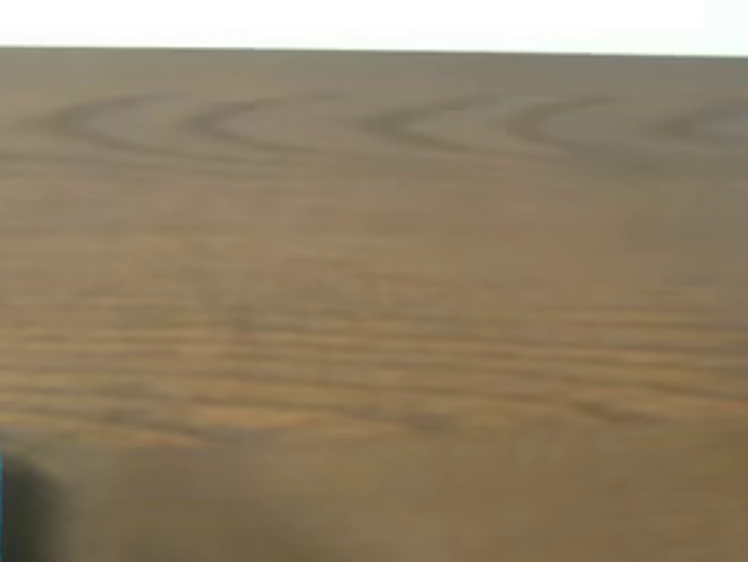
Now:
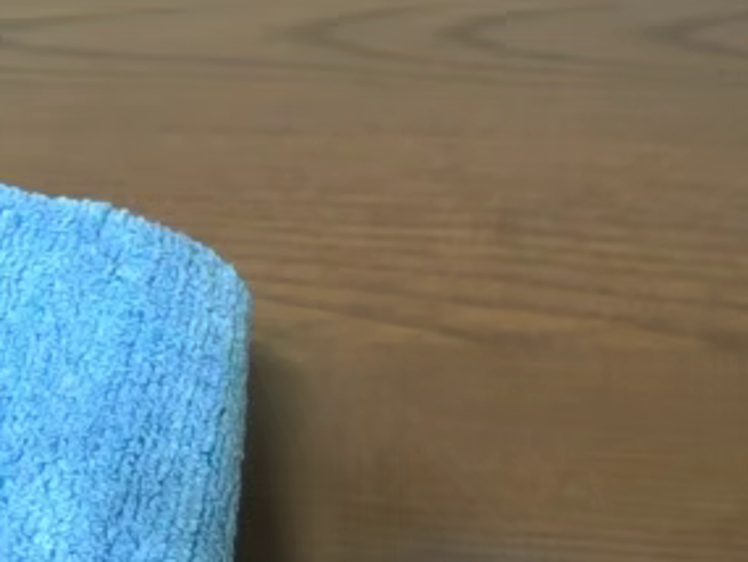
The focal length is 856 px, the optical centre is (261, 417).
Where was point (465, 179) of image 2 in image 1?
[207, 278]
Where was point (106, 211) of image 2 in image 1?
out of view
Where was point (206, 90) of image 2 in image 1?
out of view
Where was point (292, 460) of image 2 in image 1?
out of view
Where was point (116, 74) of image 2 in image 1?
out of view
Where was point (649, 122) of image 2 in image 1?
[364, 214]
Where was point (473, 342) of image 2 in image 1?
[215, 442]
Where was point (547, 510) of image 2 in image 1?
out of view
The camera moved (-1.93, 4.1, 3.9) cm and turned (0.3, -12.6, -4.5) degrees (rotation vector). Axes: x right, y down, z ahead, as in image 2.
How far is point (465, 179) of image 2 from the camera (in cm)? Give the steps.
Match in image 1: (207, 278)
Lens distortion: small
Corrected for the turn = (207, 278) rotated by (-0.3, 12.6, 4.5) degrees = (407, 285)
Disparity in y = 285 − 179 = 106 px
Pixels from centre = 285 − 417 = -132 px
Depth = (focal length × move down − pixels from centre × move ahead) / disparity = (856 × 4.1 − (-132) × 3.9) / 106 = (3509.6 − (-514.8)) / 106 = 4024.4 / 106 = 38.0 cm
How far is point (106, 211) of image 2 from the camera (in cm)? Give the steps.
Match in image 1: out of view, so can't triangulate
Estimated depth ≈ 21.1 cm
